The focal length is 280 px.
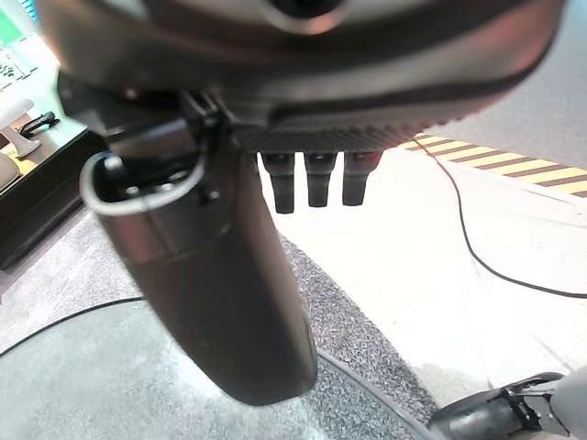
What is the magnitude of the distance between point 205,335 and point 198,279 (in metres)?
0.022

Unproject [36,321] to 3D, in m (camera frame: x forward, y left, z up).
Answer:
(0.745, 0.702, -0.254)

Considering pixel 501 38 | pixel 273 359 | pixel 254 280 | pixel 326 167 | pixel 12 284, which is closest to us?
pixel 501 38

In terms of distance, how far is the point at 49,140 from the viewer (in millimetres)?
1157

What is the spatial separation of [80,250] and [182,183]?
1072 mm

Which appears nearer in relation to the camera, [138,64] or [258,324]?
[138,64]

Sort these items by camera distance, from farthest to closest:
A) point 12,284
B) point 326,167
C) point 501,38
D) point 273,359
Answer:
point 12,284
point 326,167
point 273,359
point 501,38

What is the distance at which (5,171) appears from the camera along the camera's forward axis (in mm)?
957

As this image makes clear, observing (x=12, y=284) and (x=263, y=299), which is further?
(x=12, y=284)

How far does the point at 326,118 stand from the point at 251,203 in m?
0.029

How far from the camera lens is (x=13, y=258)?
3.056 feet

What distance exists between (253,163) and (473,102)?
0.052m

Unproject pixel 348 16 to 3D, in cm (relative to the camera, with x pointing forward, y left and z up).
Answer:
(4.9, -1.0, 3.8)

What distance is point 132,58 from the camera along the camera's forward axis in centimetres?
5.2

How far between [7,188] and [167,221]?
1327 millimetres

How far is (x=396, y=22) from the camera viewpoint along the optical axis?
0.050 metres

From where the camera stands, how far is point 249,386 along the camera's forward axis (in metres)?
0.106

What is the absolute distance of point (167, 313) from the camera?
7.9 cm

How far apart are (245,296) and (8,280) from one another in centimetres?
128.1

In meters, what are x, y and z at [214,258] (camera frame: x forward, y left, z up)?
(0.070, 0.020, -0.008)

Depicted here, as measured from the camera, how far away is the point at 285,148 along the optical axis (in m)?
0.065

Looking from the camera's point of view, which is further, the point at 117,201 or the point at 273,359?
the point at 273,359

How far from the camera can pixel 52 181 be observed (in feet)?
3.504
